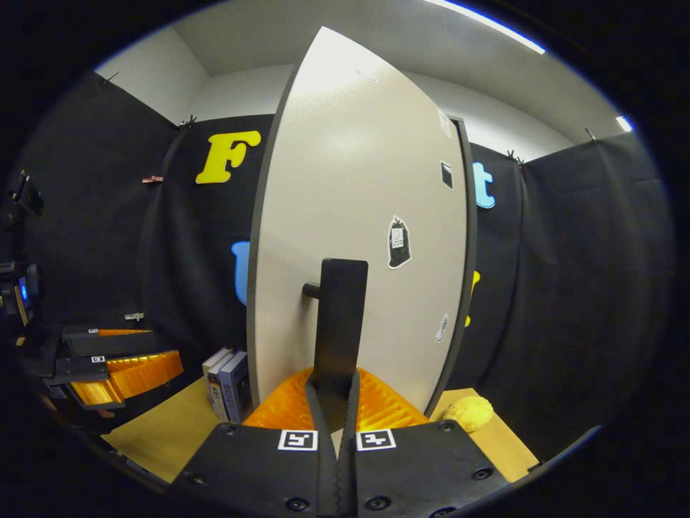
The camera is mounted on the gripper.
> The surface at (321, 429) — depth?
6.8 centimetres or so.
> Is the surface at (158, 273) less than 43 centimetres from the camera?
No.
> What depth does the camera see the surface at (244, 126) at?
I'd estimate 80.5 centimetres.
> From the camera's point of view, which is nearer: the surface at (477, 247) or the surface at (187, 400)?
The surface at (187, 400) is nearer.
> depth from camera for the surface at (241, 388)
It's about 53.1 centimetres away.
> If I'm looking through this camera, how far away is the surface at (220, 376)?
47.7 centimetres from the camera.
